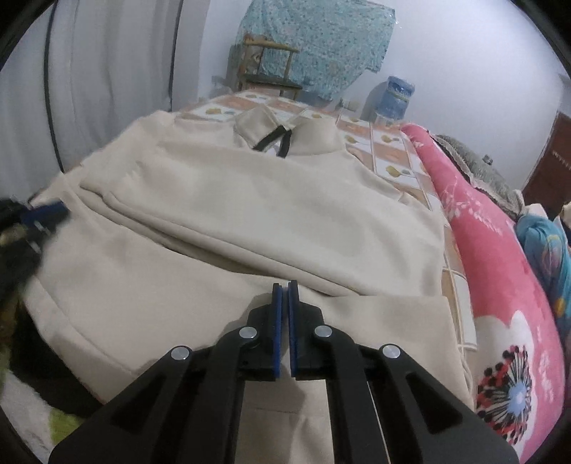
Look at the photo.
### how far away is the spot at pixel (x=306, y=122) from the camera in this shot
30.6cm

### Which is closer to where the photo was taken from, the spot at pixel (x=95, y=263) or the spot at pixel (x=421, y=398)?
The spot at pixel (x=421, y=398)

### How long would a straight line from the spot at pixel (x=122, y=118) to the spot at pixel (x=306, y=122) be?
149.8cm

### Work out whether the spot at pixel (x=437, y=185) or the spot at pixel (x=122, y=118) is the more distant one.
The spot at pixel (x=122, y=118)

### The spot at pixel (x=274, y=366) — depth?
6.7cm

